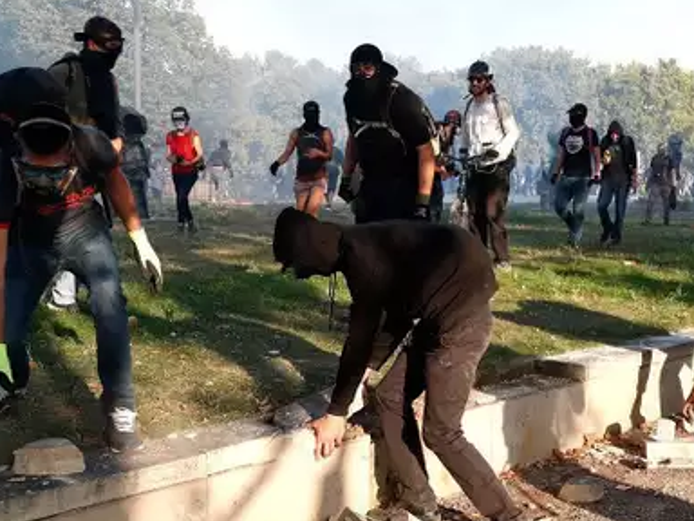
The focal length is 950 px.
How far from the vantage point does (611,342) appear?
6.28m

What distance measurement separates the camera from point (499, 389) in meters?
4.77

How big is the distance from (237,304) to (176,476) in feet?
11.7

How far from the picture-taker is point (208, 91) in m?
67.7

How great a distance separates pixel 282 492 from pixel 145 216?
34.8ft

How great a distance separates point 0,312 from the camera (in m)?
3.75

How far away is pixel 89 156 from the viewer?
387cm

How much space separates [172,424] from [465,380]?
1.29 meters

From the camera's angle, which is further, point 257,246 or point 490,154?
point 257,246

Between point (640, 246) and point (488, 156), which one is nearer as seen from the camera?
point (488, 156)

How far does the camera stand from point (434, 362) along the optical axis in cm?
366

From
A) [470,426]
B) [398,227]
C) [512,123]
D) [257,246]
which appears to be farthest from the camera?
[257,246]

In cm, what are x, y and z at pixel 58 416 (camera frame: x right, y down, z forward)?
(-123, 67, 414)

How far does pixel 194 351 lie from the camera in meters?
5.37

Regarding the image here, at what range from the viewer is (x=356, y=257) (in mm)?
3527

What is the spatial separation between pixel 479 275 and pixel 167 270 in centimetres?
536

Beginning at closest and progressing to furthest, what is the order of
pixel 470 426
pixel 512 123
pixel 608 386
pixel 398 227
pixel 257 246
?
pixel 398 227 < pixel 470 426 < pixel 608 386 < pixel 512 123 < pixel 257 246

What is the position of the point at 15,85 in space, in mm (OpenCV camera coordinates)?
(-1378, -726, 4025)

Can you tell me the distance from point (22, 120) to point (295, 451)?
1.71 meters

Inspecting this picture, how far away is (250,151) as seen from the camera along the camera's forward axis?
7009 cm

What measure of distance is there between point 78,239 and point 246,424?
3.30 ft

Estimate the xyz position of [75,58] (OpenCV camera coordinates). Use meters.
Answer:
(-1.47, -1.09, 5.23)

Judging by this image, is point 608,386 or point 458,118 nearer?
point 608,386
